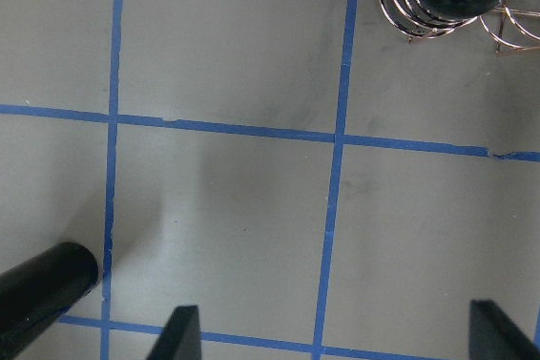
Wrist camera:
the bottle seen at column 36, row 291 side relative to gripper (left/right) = Left.
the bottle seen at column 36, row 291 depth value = 39.8 cm.
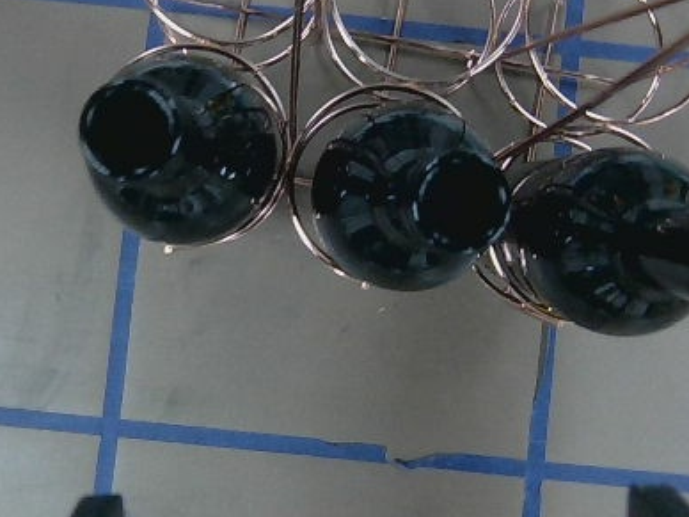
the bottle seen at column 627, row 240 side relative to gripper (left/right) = Right.
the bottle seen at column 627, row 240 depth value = 27.4 cm.
